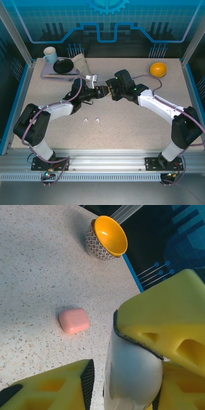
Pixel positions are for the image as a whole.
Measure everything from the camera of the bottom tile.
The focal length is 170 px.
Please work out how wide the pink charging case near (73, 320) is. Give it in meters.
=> Somewhere near 0.053m.
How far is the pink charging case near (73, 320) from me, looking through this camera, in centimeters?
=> About 28.8cm from the camera.
